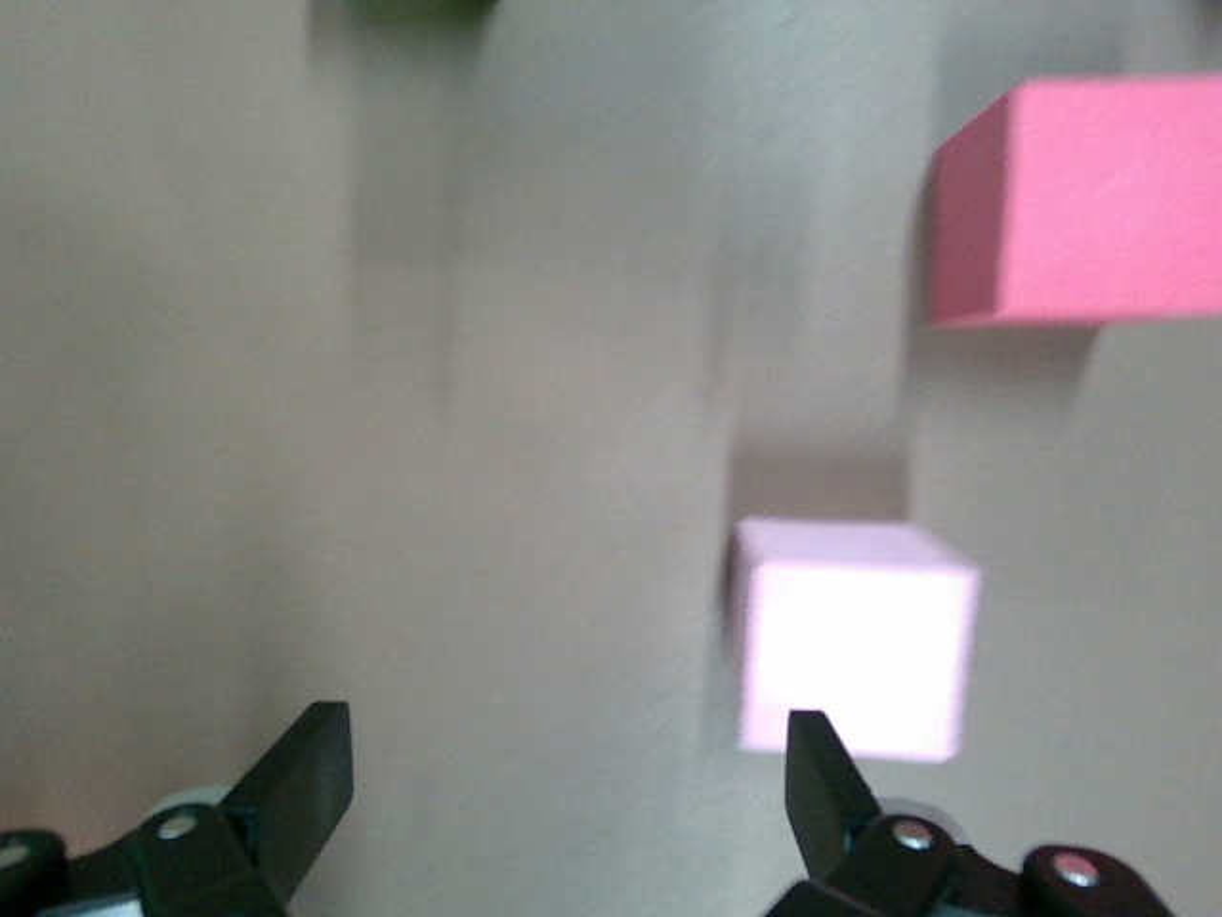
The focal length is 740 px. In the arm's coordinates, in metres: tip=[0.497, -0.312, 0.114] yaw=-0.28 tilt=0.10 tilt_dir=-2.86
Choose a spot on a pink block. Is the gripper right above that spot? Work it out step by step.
Pink block: at (1079, 191)
Spot straight below the gripper: (616, 585)
Gap right in the image: about 0.130 m
Gap up in the image: about 0.127 m
Image right, in the arm's axes = (cos(yaw), sin(yaw)) = (cos(-0.28), sin(-0.28)) = (0.961, -0.276)
Image up, in the arm's axes = (-sin(yaw), cos(yaw)) = (0.276, 0.961)
Move = gap right * image right + gap up * image up = 0.130 * (0.961, -0.276) + 0.127 * (0.276, 0.961) = (0.160, 0.086) m
Target = tip + move = (0.497, -0.312) + (0.160, 0.086) = (0.657, -0.226) m
Length of the move = sqrt(0.160^2 + 0.086^2) = 0.182 m
Lined up (within 0.02 m)? 0.182 >= 0.02, so no
